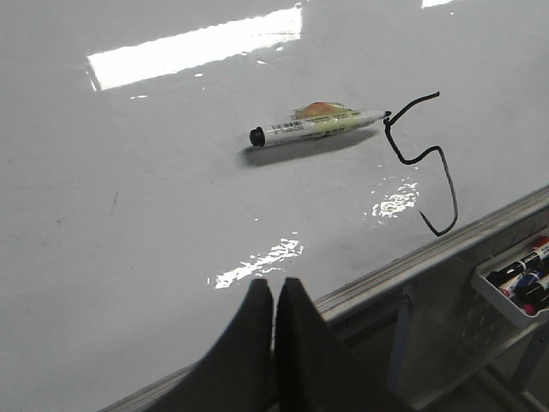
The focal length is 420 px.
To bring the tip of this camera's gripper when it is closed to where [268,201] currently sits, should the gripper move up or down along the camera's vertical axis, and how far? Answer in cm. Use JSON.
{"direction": "up", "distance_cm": 2.3}

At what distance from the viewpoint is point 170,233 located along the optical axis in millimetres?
310

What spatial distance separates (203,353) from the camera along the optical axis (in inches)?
11.87

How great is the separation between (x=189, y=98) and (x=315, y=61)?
0.12 metres

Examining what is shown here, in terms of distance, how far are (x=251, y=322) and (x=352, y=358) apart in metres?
0.02

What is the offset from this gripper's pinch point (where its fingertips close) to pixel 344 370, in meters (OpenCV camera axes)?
(0.012, -0.002, -0.044)

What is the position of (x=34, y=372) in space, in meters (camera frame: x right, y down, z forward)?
(-0.151, 0.115, 0.268)

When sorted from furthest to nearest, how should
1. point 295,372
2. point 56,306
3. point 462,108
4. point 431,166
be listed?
1. point 462,108
2. point 431,166
3. point 56,306
4. point 295,372

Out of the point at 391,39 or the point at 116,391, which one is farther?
the point at 391,39

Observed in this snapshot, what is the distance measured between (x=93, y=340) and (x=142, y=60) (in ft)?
0.67

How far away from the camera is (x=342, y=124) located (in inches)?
13.53

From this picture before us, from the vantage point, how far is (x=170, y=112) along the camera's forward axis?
1.065 ft

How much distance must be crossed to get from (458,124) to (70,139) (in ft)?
1.14

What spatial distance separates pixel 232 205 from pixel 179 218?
0.135ft

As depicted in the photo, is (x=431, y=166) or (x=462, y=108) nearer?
(x=431, y=166)

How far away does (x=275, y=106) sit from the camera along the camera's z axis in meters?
0.35

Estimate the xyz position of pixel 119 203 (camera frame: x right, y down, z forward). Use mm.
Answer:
(-111, 11, 302)

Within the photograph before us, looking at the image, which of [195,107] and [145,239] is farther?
[195,107]

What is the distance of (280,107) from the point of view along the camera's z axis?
1.169ft

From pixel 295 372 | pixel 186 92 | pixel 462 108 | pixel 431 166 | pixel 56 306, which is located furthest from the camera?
pixel 462 108

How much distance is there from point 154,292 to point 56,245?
0.237 feet

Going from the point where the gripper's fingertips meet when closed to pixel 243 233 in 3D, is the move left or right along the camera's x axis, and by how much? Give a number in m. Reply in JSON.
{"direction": "left", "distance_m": 0.025}

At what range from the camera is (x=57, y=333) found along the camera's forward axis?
27.6 centimetres

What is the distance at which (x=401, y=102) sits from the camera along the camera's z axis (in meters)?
0.40

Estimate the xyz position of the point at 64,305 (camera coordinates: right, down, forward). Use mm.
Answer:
(-138, 77, 280)

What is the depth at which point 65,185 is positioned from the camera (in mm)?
292

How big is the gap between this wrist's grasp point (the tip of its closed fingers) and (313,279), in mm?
230
